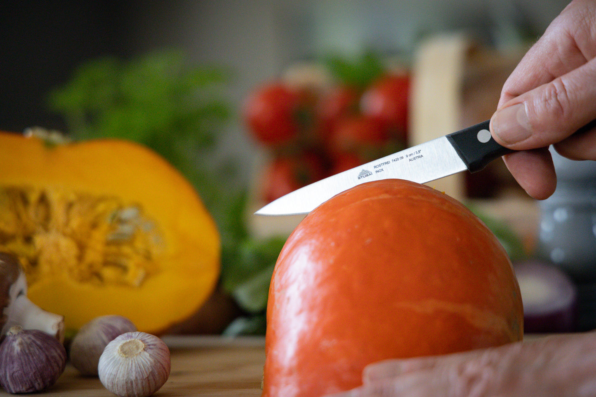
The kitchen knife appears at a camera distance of 38.7 centimetres.
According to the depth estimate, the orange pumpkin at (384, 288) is 32.2 centimetres from the camera.
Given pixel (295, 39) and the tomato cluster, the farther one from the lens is pixel (295, 39).
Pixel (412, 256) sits 32.5 centimetres from the camera.
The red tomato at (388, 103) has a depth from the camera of 69.3 centimetres.
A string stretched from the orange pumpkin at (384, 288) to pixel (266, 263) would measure 18.4 centimetres.
